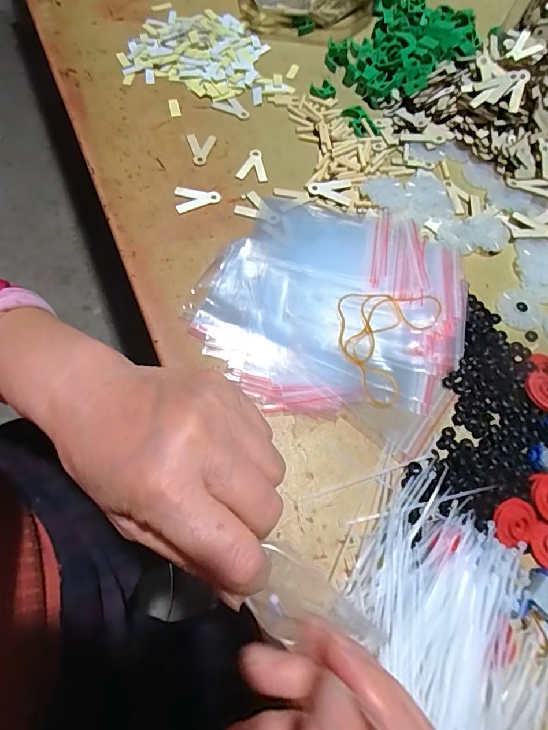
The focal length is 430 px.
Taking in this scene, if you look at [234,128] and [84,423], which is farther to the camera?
[234,128]

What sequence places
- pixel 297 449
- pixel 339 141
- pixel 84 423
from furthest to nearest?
pixel 339 141 > pixel 297 449 > pixel 84 423

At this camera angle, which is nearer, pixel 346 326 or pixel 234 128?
pixel 346 326

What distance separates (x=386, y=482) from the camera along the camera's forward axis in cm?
33.6

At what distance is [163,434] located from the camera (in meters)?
0.18

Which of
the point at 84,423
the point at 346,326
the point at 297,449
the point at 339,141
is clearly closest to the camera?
the point at 84,423

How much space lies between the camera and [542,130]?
469 mm

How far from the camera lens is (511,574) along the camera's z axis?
0.31 metres

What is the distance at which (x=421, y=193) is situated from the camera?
1.441ft

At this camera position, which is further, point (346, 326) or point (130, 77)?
point (130, 77)

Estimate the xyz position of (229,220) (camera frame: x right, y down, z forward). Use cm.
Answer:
(-4.5, -14.4, 40.8)

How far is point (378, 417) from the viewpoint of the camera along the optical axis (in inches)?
14.00

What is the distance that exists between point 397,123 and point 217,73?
0.21 metres

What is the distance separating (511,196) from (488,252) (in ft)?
0.25

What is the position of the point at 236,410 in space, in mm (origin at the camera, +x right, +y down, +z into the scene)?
(-19, 20, 208)

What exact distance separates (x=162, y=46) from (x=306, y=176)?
0.26 metres

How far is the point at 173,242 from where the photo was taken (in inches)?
15.18

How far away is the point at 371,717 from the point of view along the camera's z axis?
153mm

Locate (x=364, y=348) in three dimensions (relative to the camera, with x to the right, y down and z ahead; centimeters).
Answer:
(7.4, -1.6, 37.1)

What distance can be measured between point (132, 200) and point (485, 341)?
0.35 metres

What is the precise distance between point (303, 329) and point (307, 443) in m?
0.09

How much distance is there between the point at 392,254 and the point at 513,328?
12.2cm

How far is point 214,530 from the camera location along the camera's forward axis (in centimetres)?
17.3
